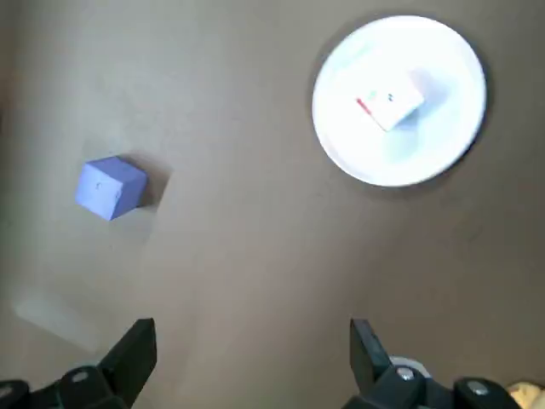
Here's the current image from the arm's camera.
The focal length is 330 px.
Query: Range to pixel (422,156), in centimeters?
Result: It's 38.8 cm away.
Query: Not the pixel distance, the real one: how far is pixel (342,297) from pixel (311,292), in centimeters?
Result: Just about 4.5 cm.
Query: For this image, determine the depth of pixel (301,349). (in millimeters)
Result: Its depth is about 510 mm.
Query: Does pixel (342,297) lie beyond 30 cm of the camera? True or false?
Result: true
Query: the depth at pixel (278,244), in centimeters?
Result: It's about 46.9 cm away.
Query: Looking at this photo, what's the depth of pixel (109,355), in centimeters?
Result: Around 10.8 cm.
